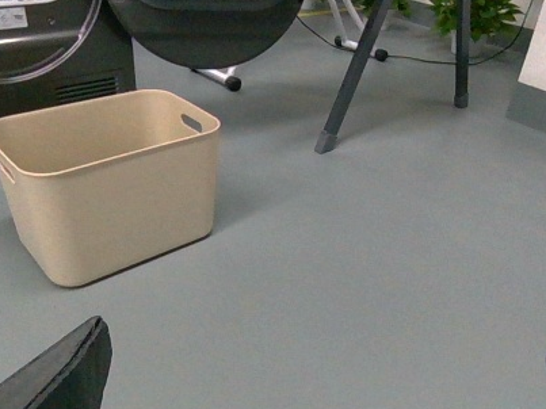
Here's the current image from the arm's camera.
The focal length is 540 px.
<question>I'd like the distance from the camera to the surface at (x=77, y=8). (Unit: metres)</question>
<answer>1.230 metres</answer>
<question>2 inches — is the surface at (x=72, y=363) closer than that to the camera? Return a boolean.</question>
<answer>false</answer>
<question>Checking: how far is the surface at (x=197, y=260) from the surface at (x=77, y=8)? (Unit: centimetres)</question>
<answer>64.4 centimetres</answer>
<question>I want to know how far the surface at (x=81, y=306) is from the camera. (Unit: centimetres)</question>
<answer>90.9 centimetres</answer>
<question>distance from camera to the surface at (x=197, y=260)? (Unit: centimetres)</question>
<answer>104.2 centimetres</answer>
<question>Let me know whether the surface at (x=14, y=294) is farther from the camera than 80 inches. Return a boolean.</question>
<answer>false</answer>
